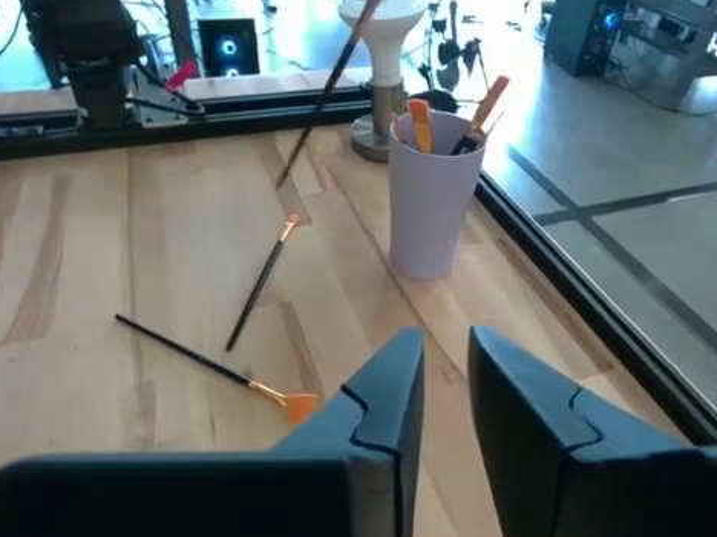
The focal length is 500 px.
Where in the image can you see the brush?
(328,89)

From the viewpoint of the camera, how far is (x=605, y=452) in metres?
0.054

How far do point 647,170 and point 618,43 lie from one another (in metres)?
1.417

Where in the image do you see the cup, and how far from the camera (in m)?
(432, 202), 0.385 m

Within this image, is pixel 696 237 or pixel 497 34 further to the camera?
pixel 497 34

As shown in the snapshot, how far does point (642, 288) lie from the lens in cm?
166.5

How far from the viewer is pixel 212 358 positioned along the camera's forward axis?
1.241 ft

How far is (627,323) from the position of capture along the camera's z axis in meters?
0.388

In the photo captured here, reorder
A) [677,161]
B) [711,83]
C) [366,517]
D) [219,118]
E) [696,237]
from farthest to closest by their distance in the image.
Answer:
[711,83] → [677,161] → [696,237] → [219,118] → [366,517]

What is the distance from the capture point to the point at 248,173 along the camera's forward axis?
571mm

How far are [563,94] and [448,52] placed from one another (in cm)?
100.3

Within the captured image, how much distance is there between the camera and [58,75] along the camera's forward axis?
56.7 cm

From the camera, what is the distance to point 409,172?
0.373 metres

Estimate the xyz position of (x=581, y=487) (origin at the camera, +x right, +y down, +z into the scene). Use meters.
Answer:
(0.024, 0.024, 0.052)

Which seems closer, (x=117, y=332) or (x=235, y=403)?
(x=235, y=403)

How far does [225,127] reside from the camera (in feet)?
2.065

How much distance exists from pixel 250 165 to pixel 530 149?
7.028 ft

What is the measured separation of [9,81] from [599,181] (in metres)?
2.453

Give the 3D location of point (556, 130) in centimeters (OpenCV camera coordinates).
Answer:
(106.6, -74.1, 257.1)
